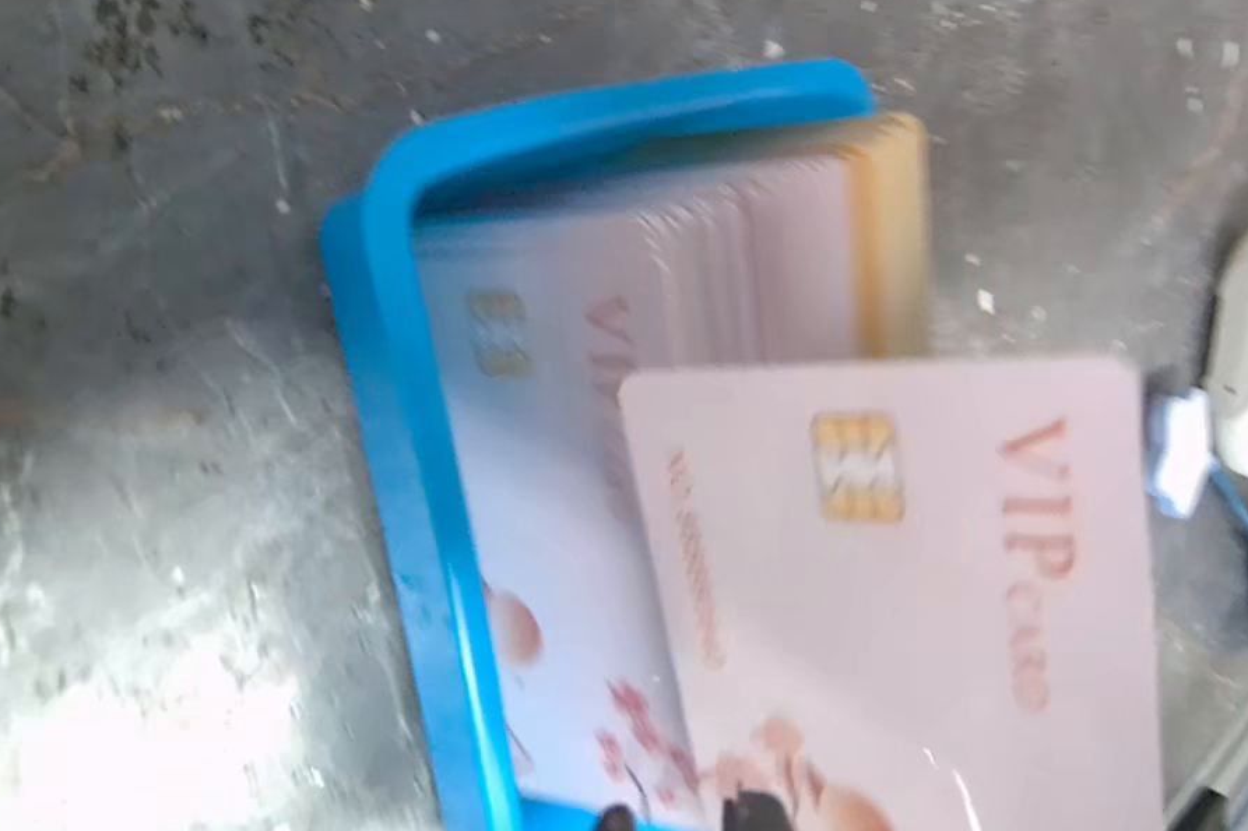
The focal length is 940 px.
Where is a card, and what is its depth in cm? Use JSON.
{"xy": [893, 516], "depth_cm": 9.5}
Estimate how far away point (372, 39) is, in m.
0.142
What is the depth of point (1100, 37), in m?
0.299
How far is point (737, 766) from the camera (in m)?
0.113
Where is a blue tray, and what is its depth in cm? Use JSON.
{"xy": [530, 143], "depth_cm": 11.7}
